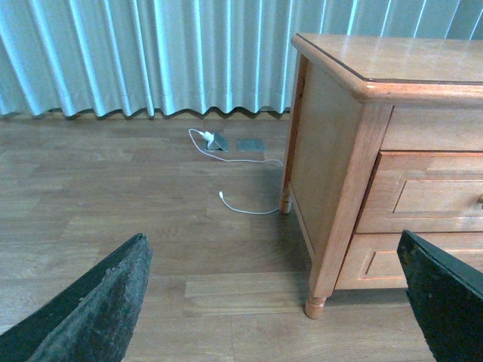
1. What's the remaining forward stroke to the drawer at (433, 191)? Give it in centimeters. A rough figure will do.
31
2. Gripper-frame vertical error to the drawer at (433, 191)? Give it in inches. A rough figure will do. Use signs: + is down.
6
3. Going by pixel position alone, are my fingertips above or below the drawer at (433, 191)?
below
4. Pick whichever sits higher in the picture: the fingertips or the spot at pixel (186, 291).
the fingertips
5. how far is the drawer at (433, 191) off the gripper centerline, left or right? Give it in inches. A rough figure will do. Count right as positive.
11
